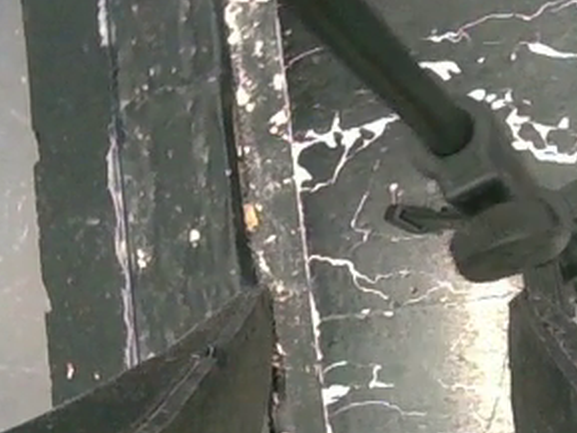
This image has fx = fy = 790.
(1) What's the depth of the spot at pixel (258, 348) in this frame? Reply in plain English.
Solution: I'd estimate 13.4 centimeters.
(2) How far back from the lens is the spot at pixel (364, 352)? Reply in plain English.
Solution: It's about 34.9 centimeters away.
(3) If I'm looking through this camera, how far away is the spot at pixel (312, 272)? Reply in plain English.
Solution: I'd say 36.5 centimeters.
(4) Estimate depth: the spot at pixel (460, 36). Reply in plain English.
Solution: It's roughly 33.7 centimeters from the lens.
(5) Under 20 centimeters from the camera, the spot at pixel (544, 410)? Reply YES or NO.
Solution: YES
